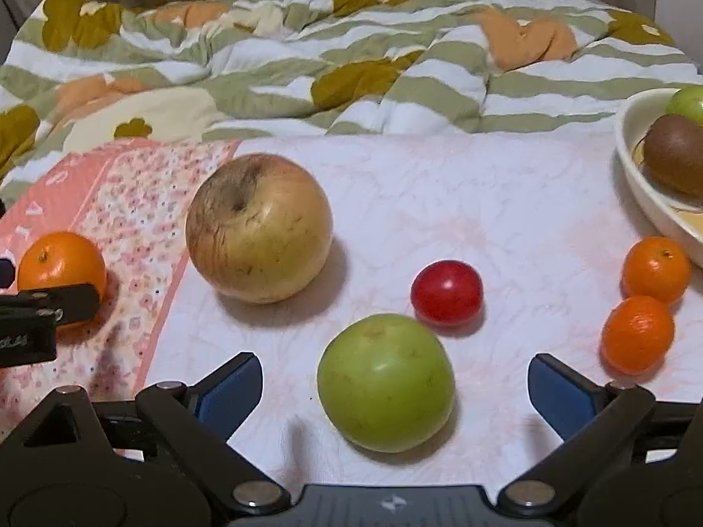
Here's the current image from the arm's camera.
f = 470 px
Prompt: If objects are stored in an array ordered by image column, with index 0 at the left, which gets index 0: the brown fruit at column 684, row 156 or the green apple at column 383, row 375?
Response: the green apple

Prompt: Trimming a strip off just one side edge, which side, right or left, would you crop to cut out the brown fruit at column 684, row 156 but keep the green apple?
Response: right

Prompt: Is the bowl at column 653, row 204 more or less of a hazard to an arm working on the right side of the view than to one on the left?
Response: more

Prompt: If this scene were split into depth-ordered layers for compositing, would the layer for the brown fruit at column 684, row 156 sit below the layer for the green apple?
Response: yes

